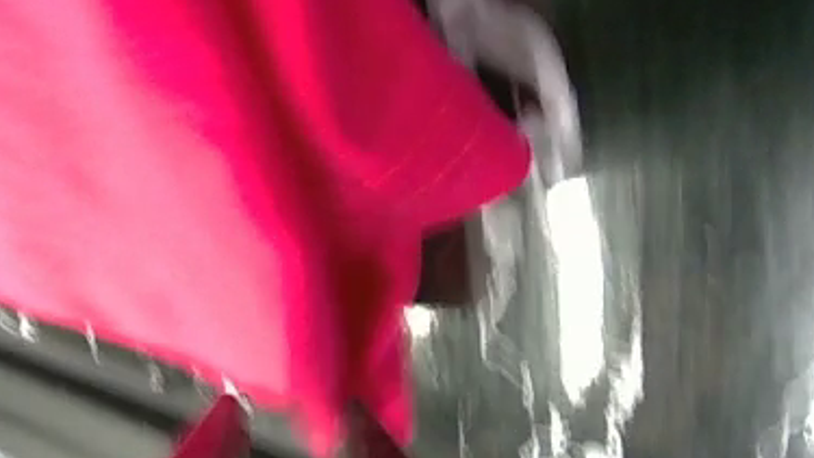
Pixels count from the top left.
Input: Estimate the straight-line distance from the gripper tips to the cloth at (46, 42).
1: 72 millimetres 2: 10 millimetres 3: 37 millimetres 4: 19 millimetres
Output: 1: 72 millimetres
